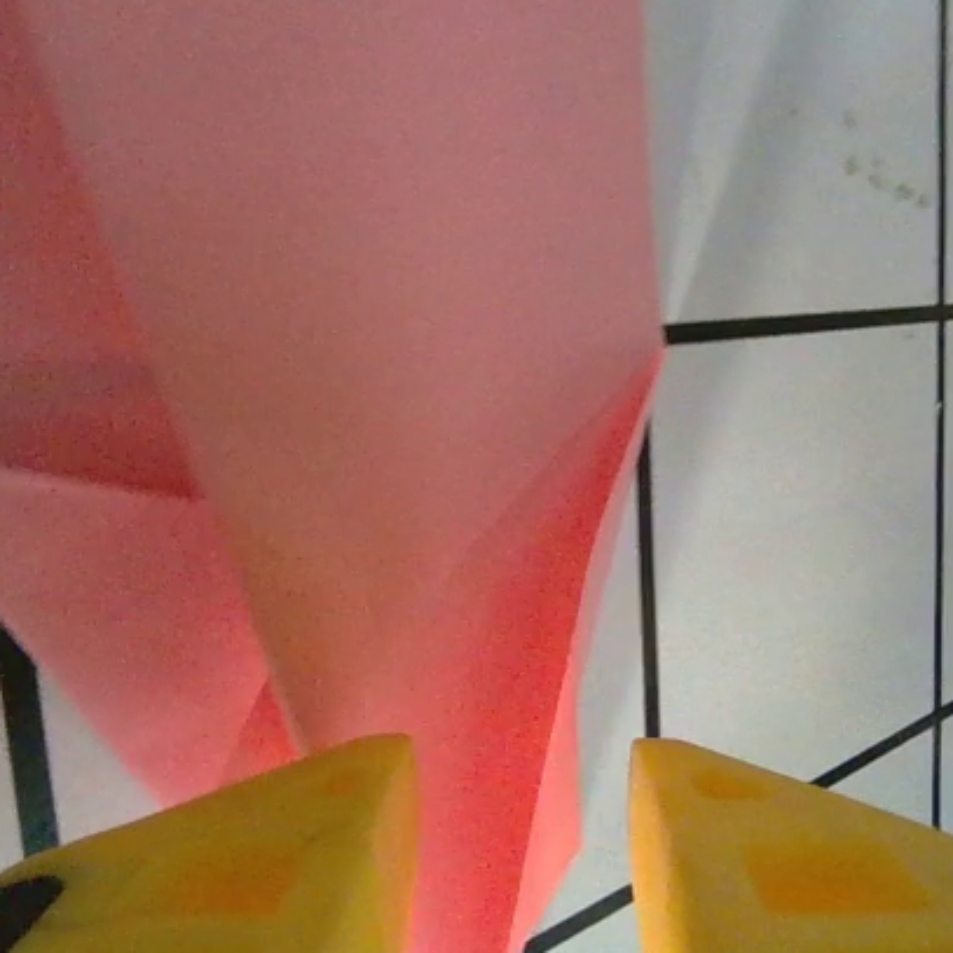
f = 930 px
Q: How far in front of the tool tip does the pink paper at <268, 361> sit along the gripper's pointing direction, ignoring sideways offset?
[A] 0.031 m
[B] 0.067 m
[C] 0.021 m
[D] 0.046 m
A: [A] 0.031 m
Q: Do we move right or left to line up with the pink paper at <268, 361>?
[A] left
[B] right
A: [A] left
